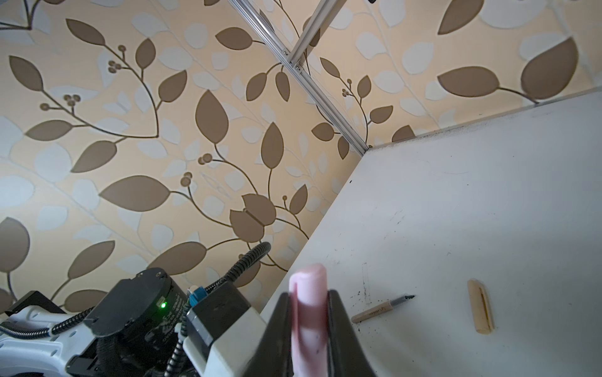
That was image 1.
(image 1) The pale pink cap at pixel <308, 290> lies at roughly 8.6 cm from the camera.
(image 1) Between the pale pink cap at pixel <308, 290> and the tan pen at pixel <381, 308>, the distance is 33.0 cm.
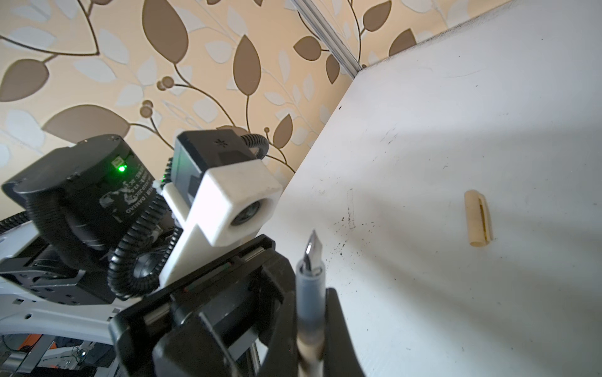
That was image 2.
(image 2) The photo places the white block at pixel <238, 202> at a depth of 8.3 cm.
